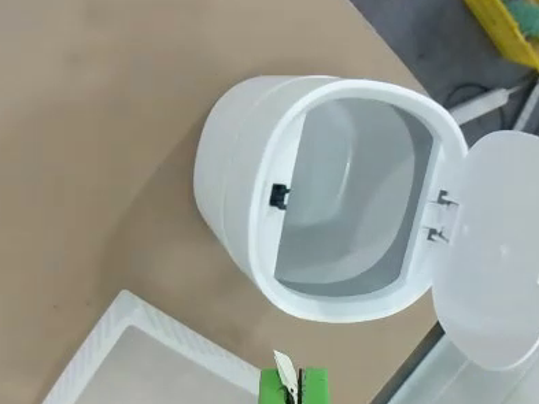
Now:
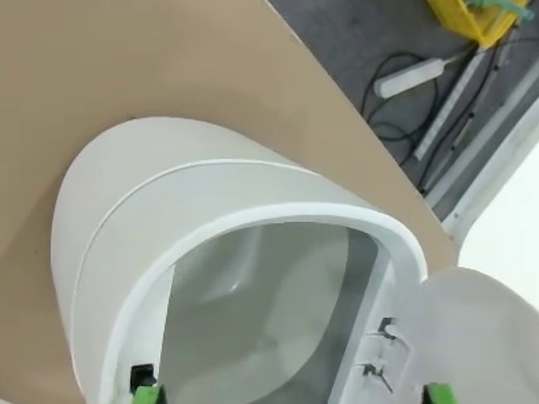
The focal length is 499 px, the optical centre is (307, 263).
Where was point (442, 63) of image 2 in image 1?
[506, 93]
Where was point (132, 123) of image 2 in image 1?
[258, 78]
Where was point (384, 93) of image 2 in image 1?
hidden
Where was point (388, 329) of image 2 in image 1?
[444, 197]
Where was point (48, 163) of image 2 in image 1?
[196, 105]
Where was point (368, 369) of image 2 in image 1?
[431, 232]
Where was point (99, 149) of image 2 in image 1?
[237, 91]
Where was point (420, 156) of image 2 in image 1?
hidden
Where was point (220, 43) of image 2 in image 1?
[317, 29]
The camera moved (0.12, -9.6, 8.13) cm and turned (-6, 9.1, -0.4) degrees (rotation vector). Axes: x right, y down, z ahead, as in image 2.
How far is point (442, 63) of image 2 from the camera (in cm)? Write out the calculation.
Same point in image 1: (506, 93)
Lens distortion: too large to triangulate
Depth by eye: about 145.2 cm
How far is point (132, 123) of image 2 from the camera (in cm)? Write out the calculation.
Same point in image 1: (258, 78)
Lens distortion: too large to triangulate
Depth by eye: about 22.5 cm
